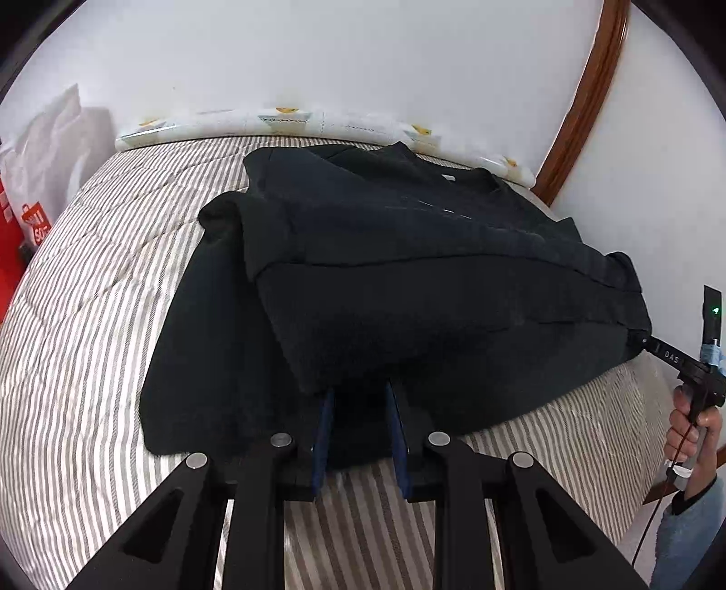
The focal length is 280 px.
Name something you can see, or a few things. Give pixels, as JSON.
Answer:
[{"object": "white bag", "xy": [49, 149]}, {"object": "red bag", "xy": [18, 235]}]

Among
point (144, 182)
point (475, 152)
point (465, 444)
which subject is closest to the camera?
point (465, 444)

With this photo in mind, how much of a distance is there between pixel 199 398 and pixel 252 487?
3.20 inches

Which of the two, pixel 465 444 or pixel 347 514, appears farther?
pixel 347 514

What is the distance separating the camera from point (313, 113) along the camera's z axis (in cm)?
36.3

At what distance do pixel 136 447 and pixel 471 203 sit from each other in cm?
40.9

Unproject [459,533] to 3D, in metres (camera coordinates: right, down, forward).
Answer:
(0.022, 0.047, 0.043)

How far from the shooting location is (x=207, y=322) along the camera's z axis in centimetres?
13.7

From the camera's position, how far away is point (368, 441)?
0.415ft

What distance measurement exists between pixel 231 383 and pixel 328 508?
78 millimetres

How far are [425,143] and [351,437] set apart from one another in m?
0.486

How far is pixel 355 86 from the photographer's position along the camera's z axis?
354 mm

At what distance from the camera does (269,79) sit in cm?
31.1

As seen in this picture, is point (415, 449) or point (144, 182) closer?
point (415, 449)

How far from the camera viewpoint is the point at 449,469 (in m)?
0.063

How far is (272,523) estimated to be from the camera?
0.047m

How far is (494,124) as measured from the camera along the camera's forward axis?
1.449 ft

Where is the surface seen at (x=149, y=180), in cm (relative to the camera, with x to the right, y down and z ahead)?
(-25.3, -15.9, 24.0)
